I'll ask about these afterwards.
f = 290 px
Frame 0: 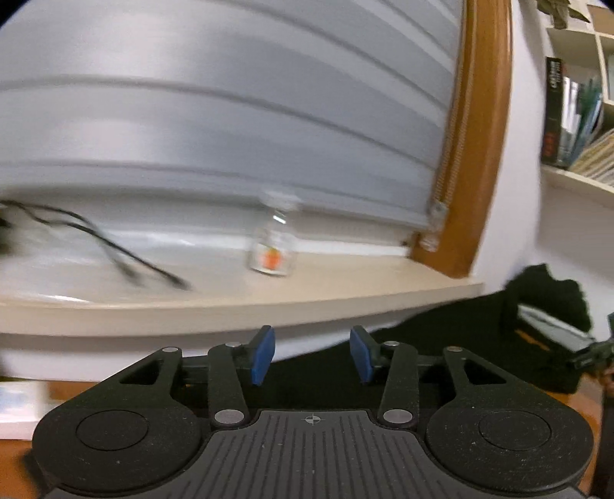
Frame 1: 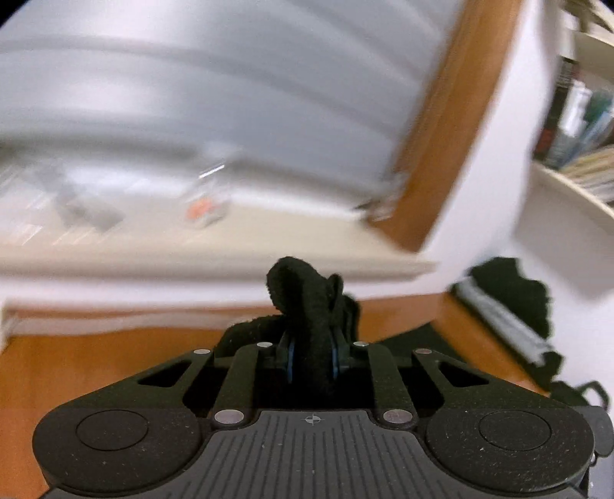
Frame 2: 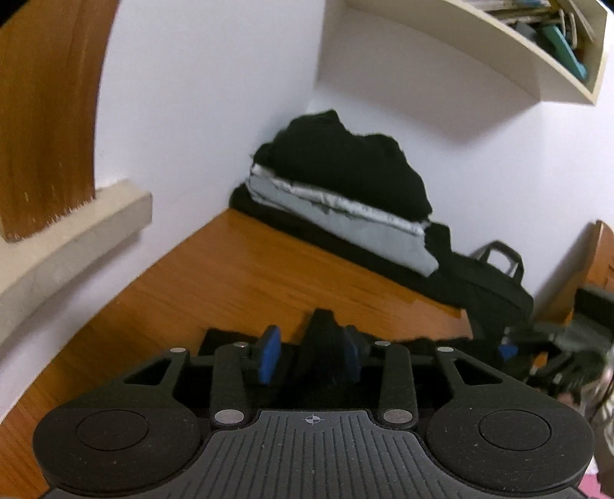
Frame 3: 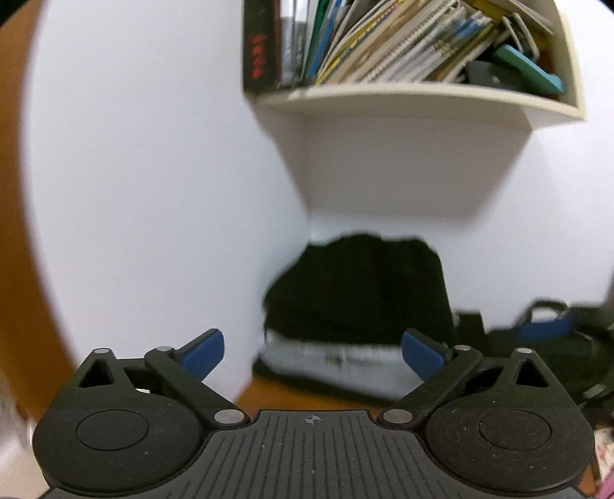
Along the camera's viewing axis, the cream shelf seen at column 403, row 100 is 39.4 centimeters out.
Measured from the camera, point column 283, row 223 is 55.8 centimeters away.
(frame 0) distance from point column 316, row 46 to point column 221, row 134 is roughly 16.4 centimeters
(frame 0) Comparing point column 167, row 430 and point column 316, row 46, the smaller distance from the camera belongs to point column 167, row 430.
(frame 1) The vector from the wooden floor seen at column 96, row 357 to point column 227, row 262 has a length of 17.9 centimeters.
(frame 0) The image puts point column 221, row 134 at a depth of 27.5 centimeters.
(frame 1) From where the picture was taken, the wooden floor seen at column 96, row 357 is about 22.4 centimeters away.
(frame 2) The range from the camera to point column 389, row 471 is 4.4 centimeters.
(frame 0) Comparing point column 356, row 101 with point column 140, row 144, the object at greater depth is point column 356, row 101.
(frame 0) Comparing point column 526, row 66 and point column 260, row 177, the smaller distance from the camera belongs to point column 260, row 177.
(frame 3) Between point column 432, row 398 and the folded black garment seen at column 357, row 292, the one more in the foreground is point column 432, row 398.
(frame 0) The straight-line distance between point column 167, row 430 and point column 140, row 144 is 27.8 centimeters.
